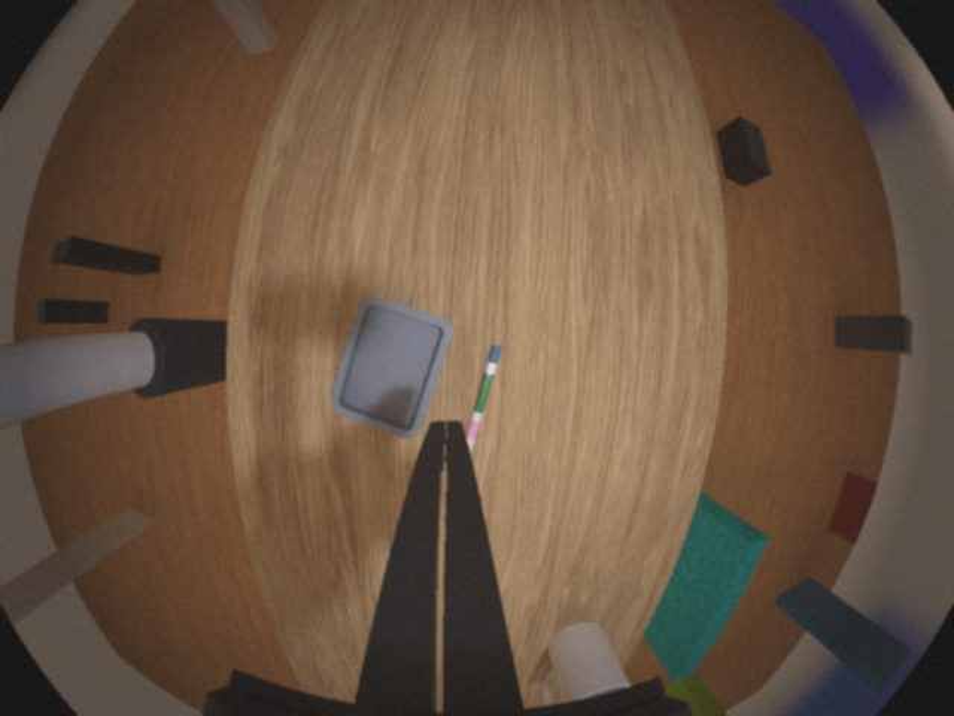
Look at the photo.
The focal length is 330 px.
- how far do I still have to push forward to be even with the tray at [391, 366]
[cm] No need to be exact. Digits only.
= 11
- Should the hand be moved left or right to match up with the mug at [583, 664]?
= right
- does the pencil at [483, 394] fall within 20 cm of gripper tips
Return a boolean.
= true
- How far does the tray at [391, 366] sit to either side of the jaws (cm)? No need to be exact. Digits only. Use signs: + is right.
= -5
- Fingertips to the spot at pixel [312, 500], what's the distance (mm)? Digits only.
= 214
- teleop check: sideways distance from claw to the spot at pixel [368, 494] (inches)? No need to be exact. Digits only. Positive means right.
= -3
